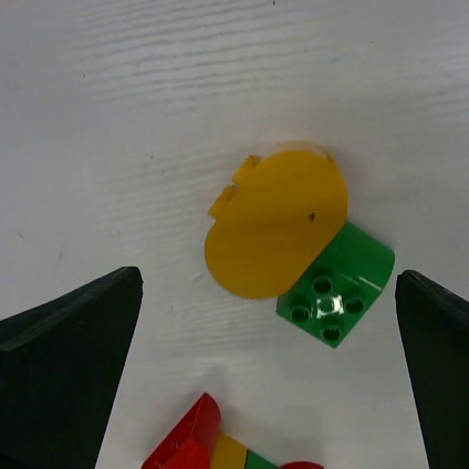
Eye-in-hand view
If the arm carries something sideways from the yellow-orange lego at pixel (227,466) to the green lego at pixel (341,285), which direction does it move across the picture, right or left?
right
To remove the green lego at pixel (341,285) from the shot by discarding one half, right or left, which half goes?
right
